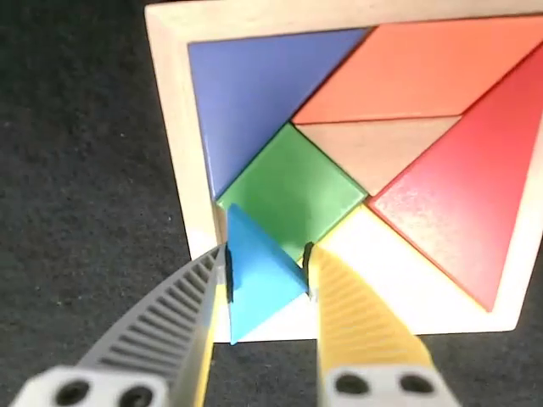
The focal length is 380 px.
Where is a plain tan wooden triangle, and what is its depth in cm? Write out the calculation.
Pixel: (382, 148)
Edges: (378, 120), (382, 188)
Apparent size = sqrt((382 - 378)^2 + (188 - 120)^2) = 68 px
Real size ≈ 2.3 cm
Distance from the camera = focal length * real size / apparent size = 380 * 2.3 / 68 = 12.9 cm
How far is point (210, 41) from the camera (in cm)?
11.4
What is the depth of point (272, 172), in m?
0.13
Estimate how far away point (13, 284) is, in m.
0.16
